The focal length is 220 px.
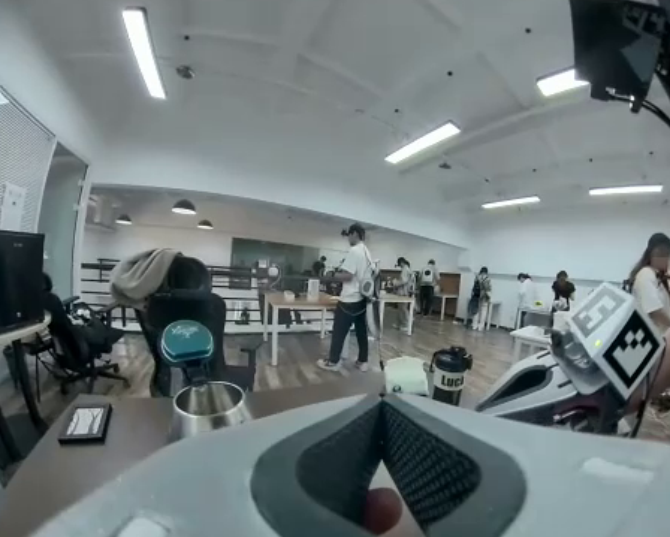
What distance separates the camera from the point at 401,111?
118.21 inches

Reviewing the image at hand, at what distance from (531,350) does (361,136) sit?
411.5 centimetres

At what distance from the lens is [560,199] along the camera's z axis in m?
3.29

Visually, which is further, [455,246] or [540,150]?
[455,246]

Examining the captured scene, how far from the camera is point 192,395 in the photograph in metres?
0.28

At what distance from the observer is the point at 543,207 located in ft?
12.29

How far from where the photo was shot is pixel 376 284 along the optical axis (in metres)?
2.32

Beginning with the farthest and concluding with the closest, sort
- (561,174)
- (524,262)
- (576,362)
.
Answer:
(524,262)
(561,174)
(576,362)

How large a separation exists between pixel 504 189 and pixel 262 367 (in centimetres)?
560.1

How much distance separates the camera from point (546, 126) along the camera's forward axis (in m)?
2.04

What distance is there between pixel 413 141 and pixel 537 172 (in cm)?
284.7

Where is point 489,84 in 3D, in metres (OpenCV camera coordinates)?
(1.778, -2.391, 1.982)

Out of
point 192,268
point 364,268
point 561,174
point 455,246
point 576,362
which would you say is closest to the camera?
point 576,362

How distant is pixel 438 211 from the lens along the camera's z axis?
504.6 cm

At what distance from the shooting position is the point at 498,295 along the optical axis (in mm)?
4707

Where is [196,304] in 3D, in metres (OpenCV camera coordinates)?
(-0.608, 0.146, 0.946)

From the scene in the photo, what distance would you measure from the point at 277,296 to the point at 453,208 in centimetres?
485.1

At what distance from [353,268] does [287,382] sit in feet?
4.40

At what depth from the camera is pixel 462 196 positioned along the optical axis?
4808mm

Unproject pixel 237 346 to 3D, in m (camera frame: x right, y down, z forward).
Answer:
(-1.419, 1.073, 3.096)

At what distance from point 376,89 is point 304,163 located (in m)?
1.66

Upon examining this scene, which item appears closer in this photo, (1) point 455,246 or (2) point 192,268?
(2) point 192,268

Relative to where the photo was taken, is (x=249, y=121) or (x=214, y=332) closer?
(x=214, y=332)
